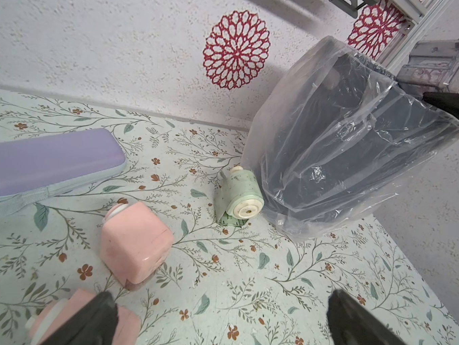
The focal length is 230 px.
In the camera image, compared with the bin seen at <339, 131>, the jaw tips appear lower.
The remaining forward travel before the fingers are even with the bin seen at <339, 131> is 0.237 m.
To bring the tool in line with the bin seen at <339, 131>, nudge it right.
